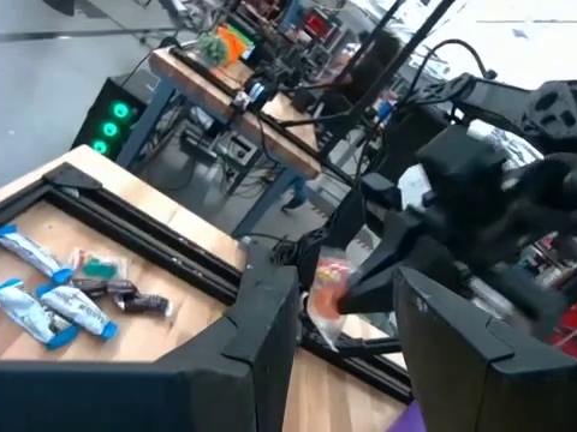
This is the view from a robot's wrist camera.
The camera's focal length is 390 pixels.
Input: Give the depth of pixel (304,208) relative to the camera. (Unit: feet) Format: JSON
Output: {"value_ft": 11.5}
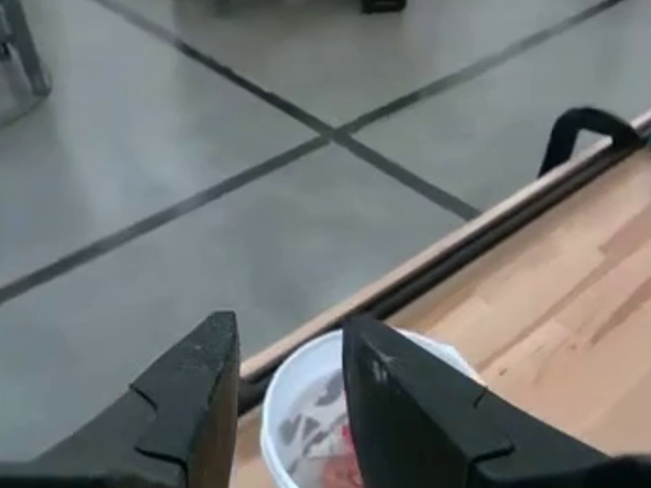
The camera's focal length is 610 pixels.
Input: Give the depth of pixel (322,122) relative to the camera. (Unit: feet) Format: JSON
Output: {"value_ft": 8.6}
